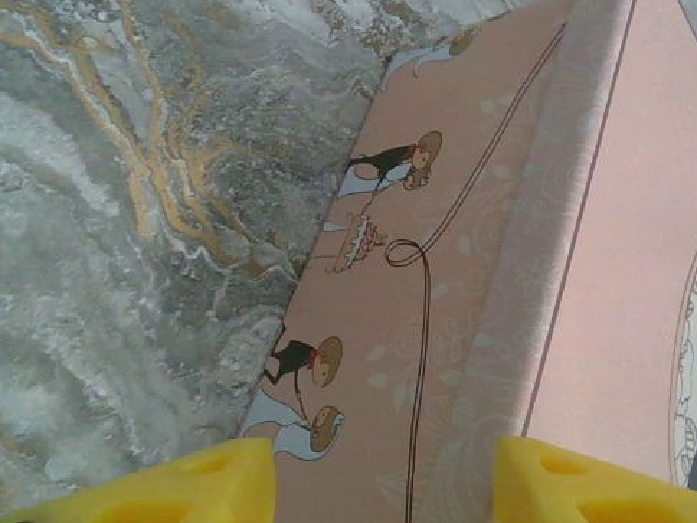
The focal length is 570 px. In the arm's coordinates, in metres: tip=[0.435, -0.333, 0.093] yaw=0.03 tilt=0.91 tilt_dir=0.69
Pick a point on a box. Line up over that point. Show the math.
Box: at (555, 261)
Going straight down, the gripper lands at: (175, 399)
Gap right in the picture ≈ 0.033 m
Gap up in the picture ≈ 0.034 m
Picture right, in the arm's axes = (cos(yaw), sin(yaw)) = (cos(0.03), sin(0.03)) = (1.000, 0.030)
Picture up, in the arm's axes = (-sin(yaw), cos(yaw)) = (-0.030, 1.000)
Move = gap right × picture right + gap up × picture up = 0.033 × (1.000, 0.030) + 0.034 × (-0.030, 1.000) = (0.032, 0.035) m
New position = tip + move = (0.435, -0.333) + (0.032, 0.035) = (0.467, -0.298) m
Length of the move = √(0.032² + 0.035²) = 0.047 m
Lined up to begin with (within 0.02 m)? 0.047 ≥ 0.02, so no
